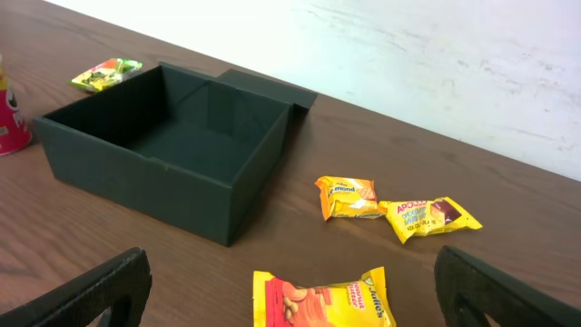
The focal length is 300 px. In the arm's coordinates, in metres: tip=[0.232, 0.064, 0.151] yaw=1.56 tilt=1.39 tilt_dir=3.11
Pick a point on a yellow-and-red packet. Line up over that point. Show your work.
Yellow-and-red packet: pixel (324, 300)
Going straight down, the gripper lands: below the image
Offset right in the image ≈ 0.048 m
Offset up in the image ≈ 0.067 m
Image right, in the arm's axes = (cos(yaw), sin(yaw)) = (cos(1.56), sin(1.56)) = (0.011, 1.000)
Image up, in the arm's axes = (-sin(yaw), cos(yaw)) = (-1.000, 0.011)
Move = offset right × image right + offset up × image up = 0.048 × (0.011, 1.000) + 0.067 × (-1.000, 0.011) = (-0.066, 0.049) m
Goal = tip + move = (0.232, 0.064) + (-0.066, 0.049) = (0.166, 0.113) m
Distance to move = √((-0.066)² + 0.049²) = 0.082 m
Lined up before moving (within 0.02 m)? 0.082 ≥ 0.02, so no
